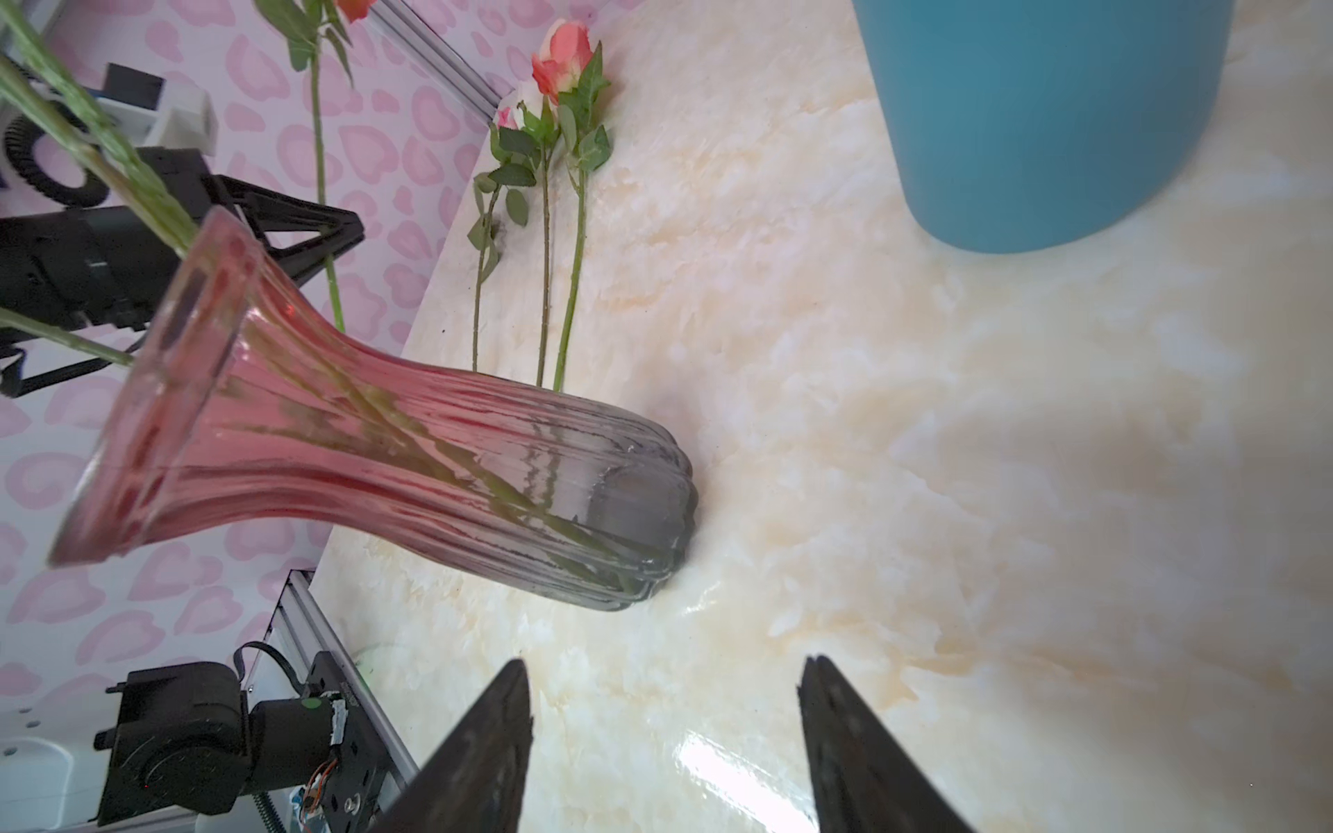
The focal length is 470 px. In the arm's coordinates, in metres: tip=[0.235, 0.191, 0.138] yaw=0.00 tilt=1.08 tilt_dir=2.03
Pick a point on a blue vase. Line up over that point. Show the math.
Blue vase: at (1048, 102)
Going straight down, the gripper lands at: (865, 668)
Gap right in the picture: about 0.102 m
Gap up in the picture: about 0.141 m
Picture right, in the arm's axes = (cos(yaw), sin(yaw)) = (cos(0.00), sin(0.00)) = (1.000, 0.000)
Picture up, in the arm's axes = (-sin(yaw), cos(yaw)) = (0.000, 1.000)
Move = gap right * picture right + gap up * picture up = 0.102 * (1.000, 0.000) + 0.141 * (0.000, 1.000) = (0.102, 0.141) m
New position = tip + move = (0.235, 0.191) + (0.102, 0.141) = (0.337, 0.332) m
Distance to move = sqrt(0.102^2 + 0.141^2) = 0.174 m
Lined up before the move (within 0.02 m)? 0.174 >= 0.02, so no
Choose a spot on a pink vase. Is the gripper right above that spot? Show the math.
Pink vase: at (525, 484)
Going straight down, the gripper lands at: (865, 668)
Gap right in the picture: about -0.093 m
Gap up in the picture: about 0.065 m
Picture right, in the arm's axes = (cos(yaw), sin(yaw)) = (cos(0.00), sin(0.00)) = (1.000, 0.000)
Picture up, in the arm's axes = (-sin(yaw), cos(yaw)) = (0.000, 1.000)
Move = gap right * picture right + gap up * picture up = -0.093 * (1.000, 0.000) + 0.065 * (0.000, 1.000) = (-0.093, 0.065) m
New position = tip + move = (0.235, 0.191) + (-0.093, 0.065) = (0.142, 0.256) m
Distance to move = sqrt((-0.093)^2 + 0.065^2) = 0.113 m
Lined up (within 0.02 m)? 0.113 >= 0.02, so no
